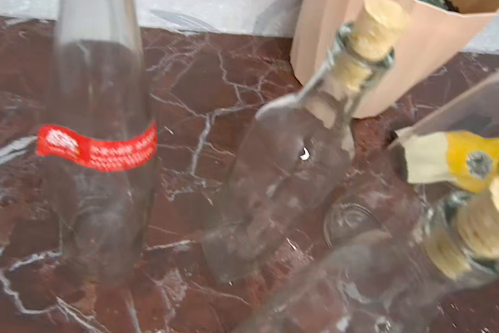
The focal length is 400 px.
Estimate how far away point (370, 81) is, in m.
0.193
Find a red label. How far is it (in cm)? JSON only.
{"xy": [109, 156], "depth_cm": 20.9}
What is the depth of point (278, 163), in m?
0.236
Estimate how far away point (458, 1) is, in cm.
44.2
